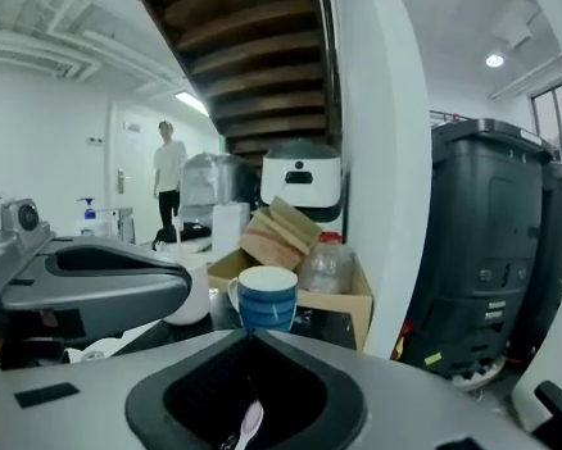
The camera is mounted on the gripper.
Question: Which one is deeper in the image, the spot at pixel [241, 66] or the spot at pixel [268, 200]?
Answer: The spot at pixel [241, 66].

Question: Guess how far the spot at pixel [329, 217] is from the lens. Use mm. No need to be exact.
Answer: 1147 millimetres.

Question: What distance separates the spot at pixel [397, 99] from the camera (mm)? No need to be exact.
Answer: 407 millimetres.

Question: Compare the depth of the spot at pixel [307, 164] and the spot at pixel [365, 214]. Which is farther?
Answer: The spot at pixel [307, 164].

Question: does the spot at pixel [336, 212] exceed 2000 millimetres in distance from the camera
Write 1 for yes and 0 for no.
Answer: 0

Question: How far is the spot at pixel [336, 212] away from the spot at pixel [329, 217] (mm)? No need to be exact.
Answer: 64 millimetres.

